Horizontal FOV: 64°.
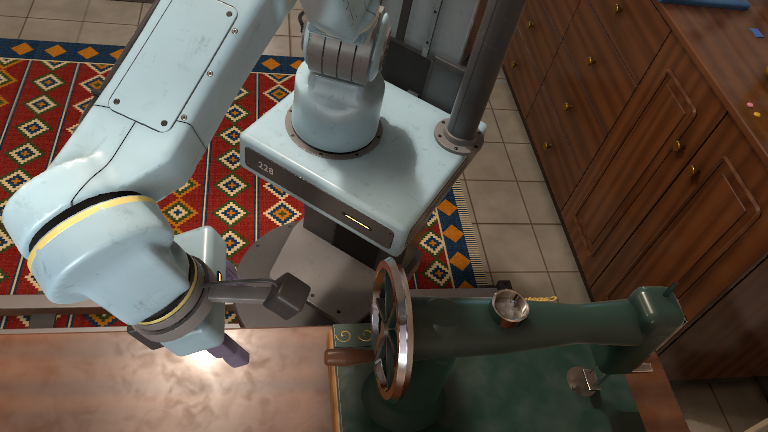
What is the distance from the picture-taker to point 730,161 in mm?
1333

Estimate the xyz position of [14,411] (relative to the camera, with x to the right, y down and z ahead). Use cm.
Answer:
(-45.1, 23.9, 75.5)

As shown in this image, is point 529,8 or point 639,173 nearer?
point 639,173

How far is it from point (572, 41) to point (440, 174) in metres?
1.21

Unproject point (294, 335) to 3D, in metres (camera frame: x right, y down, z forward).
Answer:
(-0.128, 0.171, 0.883)

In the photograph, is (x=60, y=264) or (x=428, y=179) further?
(x=428, y=179)

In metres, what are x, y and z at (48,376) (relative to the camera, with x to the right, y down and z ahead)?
(-0.428, 0.205, 0.789)

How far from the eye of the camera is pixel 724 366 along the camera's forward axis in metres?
1.71

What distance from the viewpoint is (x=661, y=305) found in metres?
0.68

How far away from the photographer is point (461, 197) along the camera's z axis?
2160mm

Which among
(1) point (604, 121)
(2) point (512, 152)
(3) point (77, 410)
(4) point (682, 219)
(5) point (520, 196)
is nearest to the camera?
(3) point (77, 410)

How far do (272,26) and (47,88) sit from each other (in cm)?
203.6

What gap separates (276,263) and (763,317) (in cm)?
118.7

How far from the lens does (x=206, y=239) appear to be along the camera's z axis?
1.707 feet

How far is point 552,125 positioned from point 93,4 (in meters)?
1.87

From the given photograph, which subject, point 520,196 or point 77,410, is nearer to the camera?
point 77,410

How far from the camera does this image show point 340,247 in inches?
62.89

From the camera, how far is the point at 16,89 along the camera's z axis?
6.978 feet

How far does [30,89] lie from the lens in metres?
2.14

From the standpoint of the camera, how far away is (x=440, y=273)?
1.94m

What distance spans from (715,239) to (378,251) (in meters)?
0.76

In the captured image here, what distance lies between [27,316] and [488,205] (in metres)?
1.44

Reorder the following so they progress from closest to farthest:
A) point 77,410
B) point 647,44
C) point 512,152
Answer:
point 77,410 → point 647,44 → point 512,152
